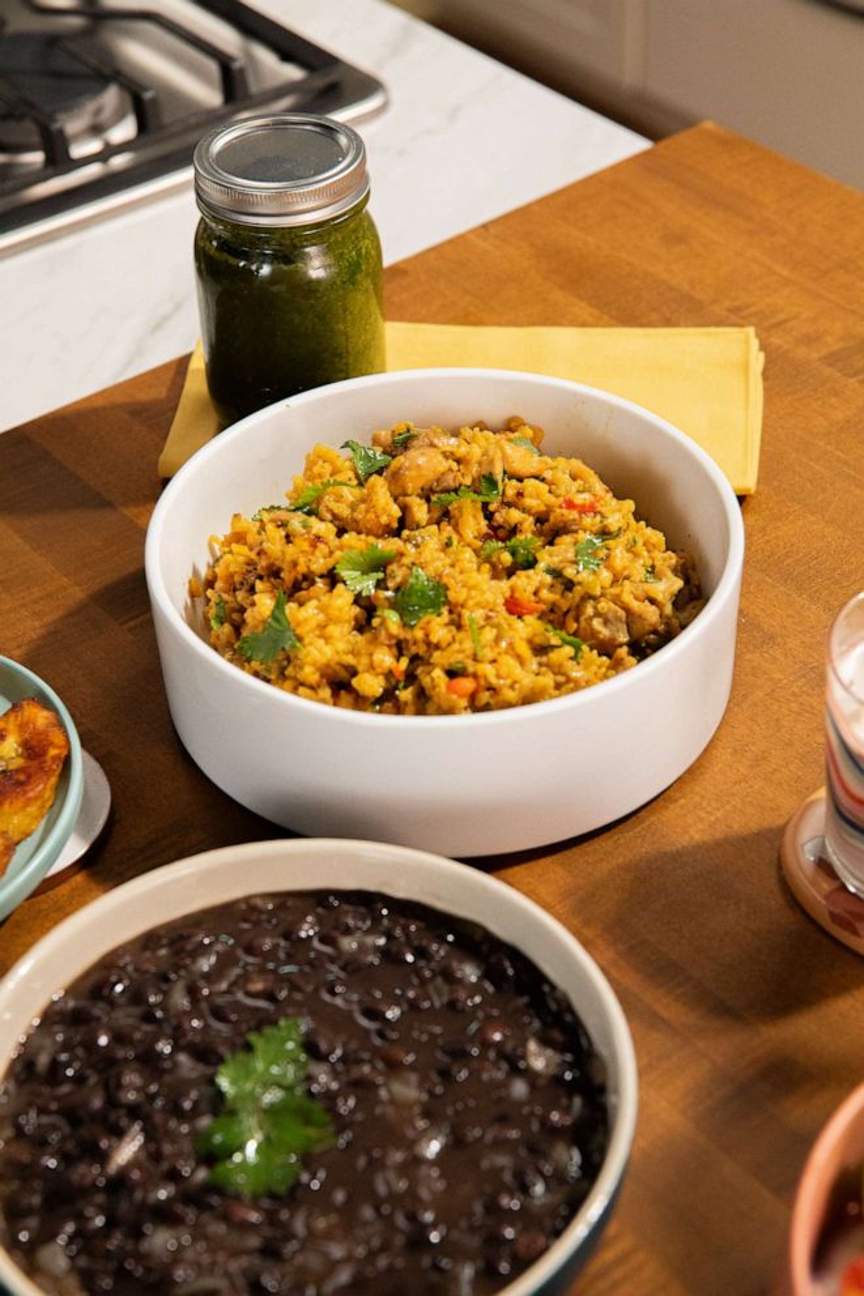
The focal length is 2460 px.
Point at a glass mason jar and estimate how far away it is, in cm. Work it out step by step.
Pixel: (284, 261)
Opposite edges: (284, 115), (284, 397)
Apparent size = 397 - 115 = 282 px
Physical size ≈ 12.4 cm
Distance from the camera = focal length * physical size / apparent size = 2460 * 12.4 / 282 = 108.2 cm
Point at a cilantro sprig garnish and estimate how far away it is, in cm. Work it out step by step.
Pixel: (264, 1116)
Opposite edges: (249, 1196), (285, 1018)
Apparent size = sqrt((285 - 249)^2 + (1196 - 1018)^2) = 182 px
Physical size ≈ 6.1 cm
Distance from the camera = focal length * physical size / apparent size = 2460 * 6.1 / 182 = 82.5 cm
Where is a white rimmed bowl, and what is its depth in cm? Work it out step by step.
Pixel: (448, 751)
Opposite edges: (161, 647), (731, 626)
Apparent size = sqrt((731 - 161)^2 + (647 - 626)^2) = 570 px
Physical size ≈ 22.2 cm
Distance from the camera = focal length * physical size / apparent size = 2460 * 22.2 / 570 = 95.8 cm
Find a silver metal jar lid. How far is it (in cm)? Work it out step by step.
Pixel: (280, 170)
Opposite edges: (195, 174), (365, 165)
Apparent size = sqrt((365 - 195)^2 + (174 - 165)^2) = 170 px
Physical size ≈ 7.3 cm
Distance from the camera = focal length * physical size / apparent size = 2460 * 7.3 / 170 = 105.6 cm
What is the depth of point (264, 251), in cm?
106.9
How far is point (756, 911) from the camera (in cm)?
94.6
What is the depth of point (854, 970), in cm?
92.3
